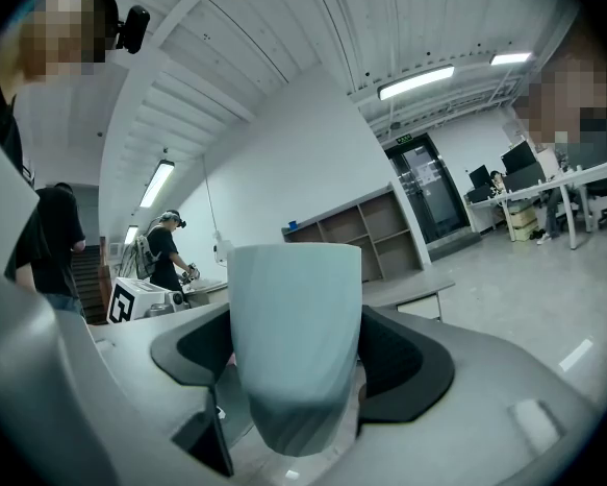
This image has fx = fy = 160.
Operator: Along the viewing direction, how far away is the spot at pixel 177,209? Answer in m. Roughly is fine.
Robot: Around 2.30 m.
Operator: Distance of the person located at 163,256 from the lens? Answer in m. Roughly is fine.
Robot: The camera is 1.17 m from the person located at 163,256.
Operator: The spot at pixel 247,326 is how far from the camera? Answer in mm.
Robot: The depth is 84 mm.
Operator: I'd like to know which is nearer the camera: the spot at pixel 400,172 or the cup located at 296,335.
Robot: The cup located at 296,335 is the nearer one.
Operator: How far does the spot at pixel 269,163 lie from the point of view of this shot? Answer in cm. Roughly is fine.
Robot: I'd say 143 cm.
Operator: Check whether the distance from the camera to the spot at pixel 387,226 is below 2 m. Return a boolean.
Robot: true
